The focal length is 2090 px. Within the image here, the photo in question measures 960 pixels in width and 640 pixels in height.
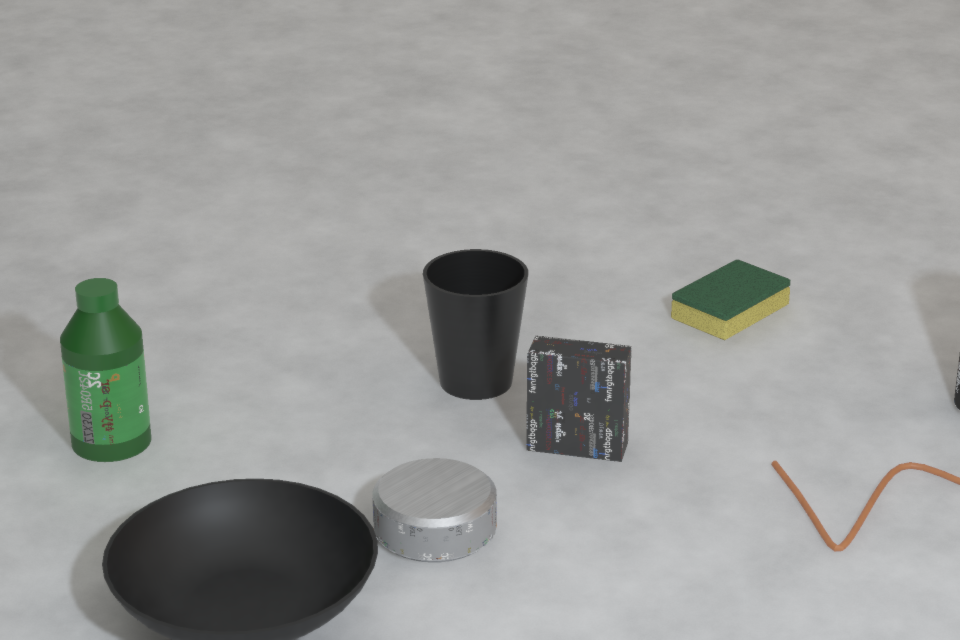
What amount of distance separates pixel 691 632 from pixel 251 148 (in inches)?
33.88

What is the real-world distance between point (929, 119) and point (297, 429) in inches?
32.98

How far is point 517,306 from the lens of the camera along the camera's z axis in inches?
61.97

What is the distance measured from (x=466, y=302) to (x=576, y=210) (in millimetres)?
377

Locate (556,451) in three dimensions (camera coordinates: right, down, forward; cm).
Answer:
(5.6, 9.6, 153.2)

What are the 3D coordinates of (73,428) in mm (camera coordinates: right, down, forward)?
(-296, 79, 1525)

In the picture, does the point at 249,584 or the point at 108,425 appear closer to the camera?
the point at 249,584

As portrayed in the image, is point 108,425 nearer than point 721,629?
No

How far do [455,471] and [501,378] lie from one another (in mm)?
168

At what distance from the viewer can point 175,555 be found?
1.396 meters

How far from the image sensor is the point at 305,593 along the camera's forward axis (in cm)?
137.4

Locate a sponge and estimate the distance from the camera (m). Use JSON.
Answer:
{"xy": [730, 299], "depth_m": 1.698}

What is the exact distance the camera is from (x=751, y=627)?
4.419ft

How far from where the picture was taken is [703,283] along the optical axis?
1.723 meters

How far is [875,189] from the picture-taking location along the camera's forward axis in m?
1.945

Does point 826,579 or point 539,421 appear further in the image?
point 539,421

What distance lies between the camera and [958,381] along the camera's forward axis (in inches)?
62.02

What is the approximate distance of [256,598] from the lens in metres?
1.369

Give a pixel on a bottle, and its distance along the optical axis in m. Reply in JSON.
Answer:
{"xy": [105, 376], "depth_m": 1.493}
